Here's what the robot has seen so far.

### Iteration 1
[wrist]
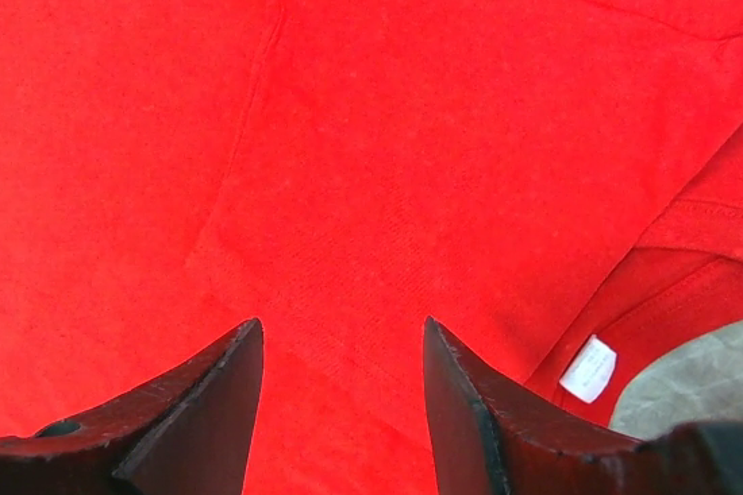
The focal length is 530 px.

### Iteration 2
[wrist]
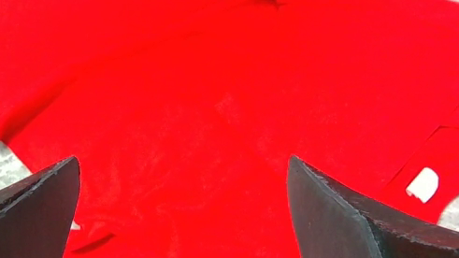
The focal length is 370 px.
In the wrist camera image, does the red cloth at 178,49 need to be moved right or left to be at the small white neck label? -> right
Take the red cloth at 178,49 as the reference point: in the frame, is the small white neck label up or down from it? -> down
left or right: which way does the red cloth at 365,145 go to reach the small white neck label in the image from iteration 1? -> right
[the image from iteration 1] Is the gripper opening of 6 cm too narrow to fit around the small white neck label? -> no
